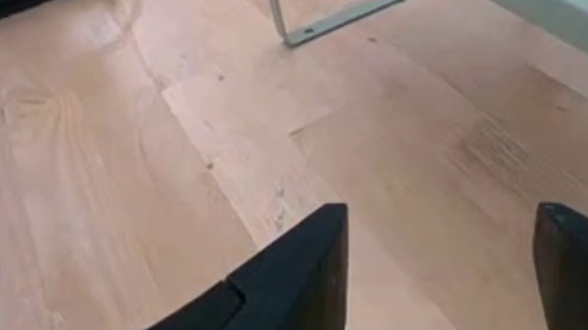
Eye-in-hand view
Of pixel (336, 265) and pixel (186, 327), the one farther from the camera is pixel (336, 265).
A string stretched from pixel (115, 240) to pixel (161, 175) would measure 4.5 centimetres.
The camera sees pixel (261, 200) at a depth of 31.9 centimetres.
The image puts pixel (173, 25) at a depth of 47.5 centimetres.
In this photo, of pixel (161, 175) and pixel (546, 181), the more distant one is pixel (161, 175).
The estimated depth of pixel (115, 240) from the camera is 32.2 centimetres.
